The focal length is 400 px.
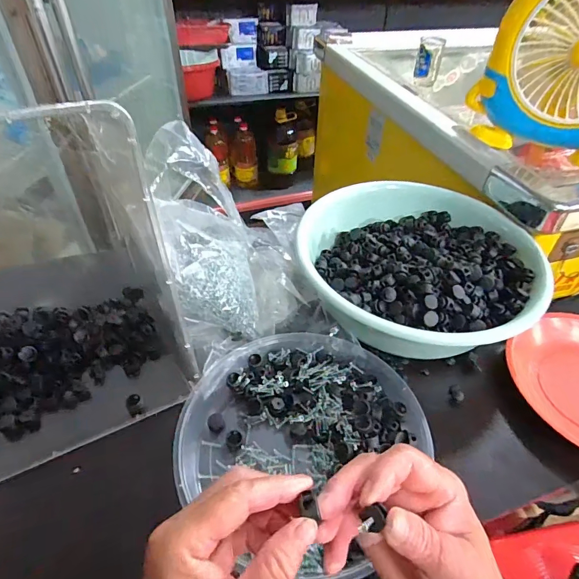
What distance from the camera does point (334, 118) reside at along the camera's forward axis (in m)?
1.13

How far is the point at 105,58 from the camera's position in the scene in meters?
1.17

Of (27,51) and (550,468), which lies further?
(27,51)

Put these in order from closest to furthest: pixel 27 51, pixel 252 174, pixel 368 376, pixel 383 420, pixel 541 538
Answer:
pixel 383 420
pixel 368 376
pixel 541 538
pixel 27 51
pixel 252 174

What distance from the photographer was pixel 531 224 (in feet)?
1.73

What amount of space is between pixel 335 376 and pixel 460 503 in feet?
0.68

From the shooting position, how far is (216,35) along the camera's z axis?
5.093ft

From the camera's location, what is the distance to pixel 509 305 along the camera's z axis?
0.45 m

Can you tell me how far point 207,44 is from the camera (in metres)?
1.56

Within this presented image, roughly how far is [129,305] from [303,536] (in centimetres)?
37.5

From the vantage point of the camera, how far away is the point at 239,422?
1.372 feet

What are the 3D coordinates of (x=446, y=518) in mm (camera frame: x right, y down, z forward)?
(94, 136, 237)

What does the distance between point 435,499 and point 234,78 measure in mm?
1798

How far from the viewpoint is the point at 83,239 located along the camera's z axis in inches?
43.19

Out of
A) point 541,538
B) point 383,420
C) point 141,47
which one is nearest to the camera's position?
point 383,420

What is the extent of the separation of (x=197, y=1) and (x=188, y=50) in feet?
0.54

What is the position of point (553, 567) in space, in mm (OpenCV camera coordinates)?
(411, 433, 616)

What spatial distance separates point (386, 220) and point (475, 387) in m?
0.28

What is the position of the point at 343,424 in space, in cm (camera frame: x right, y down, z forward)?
(5.5, 13.5, 40.0)

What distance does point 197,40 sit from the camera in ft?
5.02

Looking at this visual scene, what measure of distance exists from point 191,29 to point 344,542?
1750 millimetres

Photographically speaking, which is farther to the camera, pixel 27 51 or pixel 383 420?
pixel 27 51
